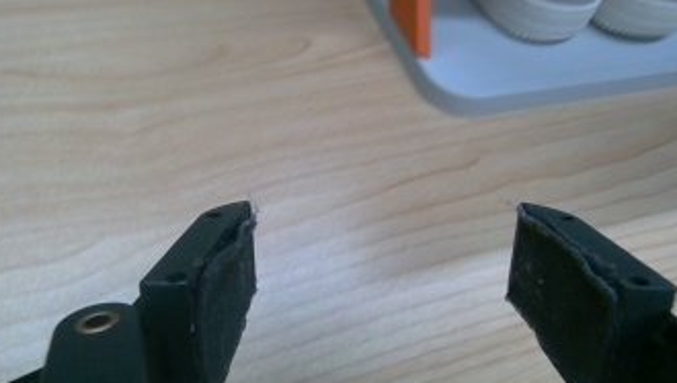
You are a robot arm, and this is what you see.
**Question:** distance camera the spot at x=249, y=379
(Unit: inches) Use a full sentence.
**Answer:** The spot at x=249, y=379 is at a depth of 5.3 inches.

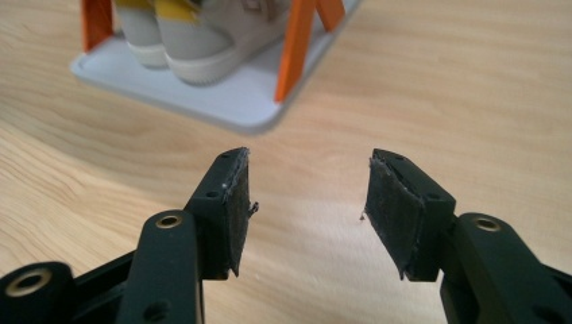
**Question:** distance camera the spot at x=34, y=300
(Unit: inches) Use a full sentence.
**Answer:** The spot at x=34, y=300 is at a depth of 2.0 inches.

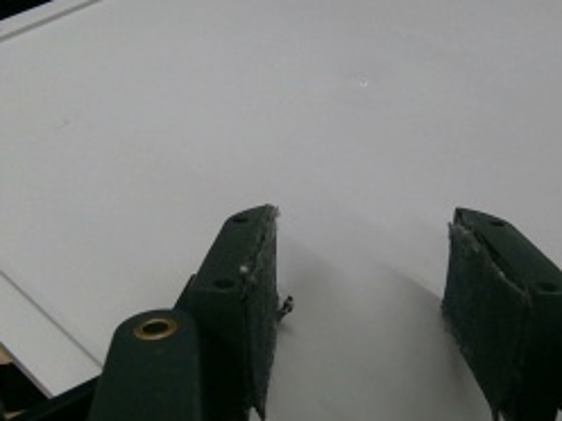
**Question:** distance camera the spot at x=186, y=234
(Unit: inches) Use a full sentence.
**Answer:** The spot at x=186, y=234 is at a depth of 4.9 inches.

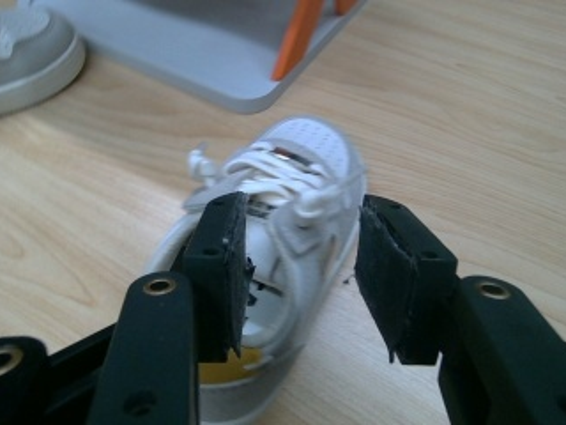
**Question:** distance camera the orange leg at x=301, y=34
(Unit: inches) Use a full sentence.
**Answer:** The orange leg at x=301, y=34 is at a depth of 10.1 inches.

